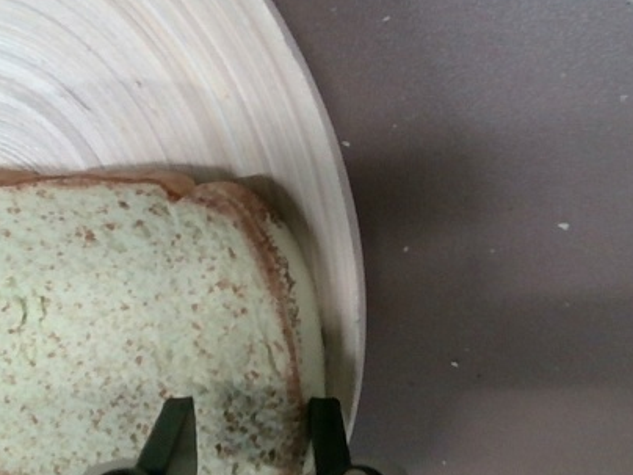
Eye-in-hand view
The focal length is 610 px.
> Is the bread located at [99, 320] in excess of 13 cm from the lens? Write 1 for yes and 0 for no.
1
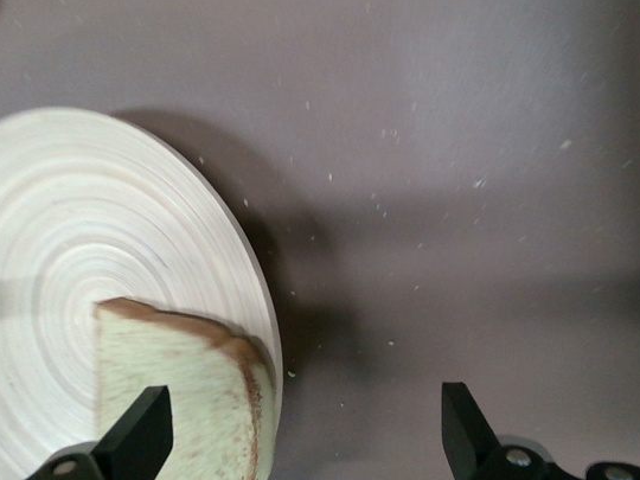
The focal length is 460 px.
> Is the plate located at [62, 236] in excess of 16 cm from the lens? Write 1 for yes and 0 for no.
1
